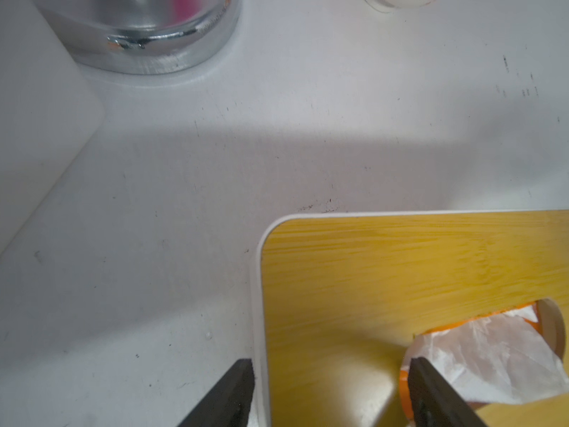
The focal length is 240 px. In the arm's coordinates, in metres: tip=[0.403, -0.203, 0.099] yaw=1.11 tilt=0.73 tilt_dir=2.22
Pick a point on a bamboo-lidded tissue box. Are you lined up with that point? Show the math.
Bamboo-lidded tissue box: at (471, 273)
Going straight down, the gripper lands at: (277, 324)
Offset right in the picture ~ 0.073 m
Offset up in the picture ~ 0.034 m
Picture right, in the arm's axes = (cos(yaw), sin(yaw)) = (cos(1.11), sin(1.11)) = (0.445, 0.896)
Picture up, in the arm's axes = (-sin(yaw), cos(yaw)) = (-0.896, 0.445)
Move = offset right * picture right + offset up * picture up = 0.073 * (0.445, 0.896) + 0.034 * (-0.896, 0.445) = (0.002, 0.081) m
New position = tip + move = (0.403, -0.203) + (0.002, 0.081) = (0.405, -0.122) m
Distance to move = sqrt(0.002**2 + 0.081**2) = 0.081 m
Lined up (within 0.02 m)? 0.081 >= 0.02, so no
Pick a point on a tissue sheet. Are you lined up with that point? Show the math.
Tissue sheet: at (495, 359)
Going straight down, the gripper lands at: (277, 324)
Offset right in the picture ~ 0.078 m
Offset up in the picture ~ -0.002 m
Picture right, in the arm's axes = (cos(yaw), sin(yaw)) = (cos(1.11), sin(1.11)) = (0.445, 0.896)
Picture up, in the arm's axes = (-sin(yaw), cos(yaw)) = (-0.896, 0.445)
Move = offset right * picture right + offset up * picture up = 0.078 * (0.445, 0.896) + (-0.002) * (-0.896, 0.445) = (0.037, 0.069) m
New position = tip + move = (0.403, -0.203) + (0.037, 0.069) = (0.440, -0.134) m
Distance to move = sqrt(0.037**2 + 0.069**2) = 0.078 m
Lined up (within 0.02 m)? 0.078 >= 0.02, so no
